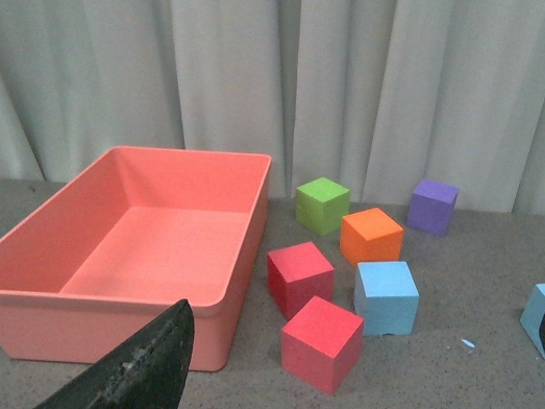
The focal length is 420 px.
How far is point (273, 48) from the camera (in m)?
0.61
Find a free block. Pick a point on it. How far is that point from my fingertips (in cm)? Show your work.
Where the fingertips would meet: at (361, 326), depth: about 10.2 cm
Free block: at (322, 337), depth: about 39.1 cm
Forward = object depth - fingertip depth = 39.1 - 10.2 = 28.9 cm
Right of the fingertips: about -1.2 cm
Down from the fingertips: about 7.1 cm
Total distance = sqrt(forward^2 + right^2 + down^2) = sqrt(28.9^2 + (-1.2)^2 + 7.1^2) = 29.8 cm
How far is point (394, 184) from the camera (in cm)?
70.7
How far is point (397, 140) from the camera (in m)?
0.66
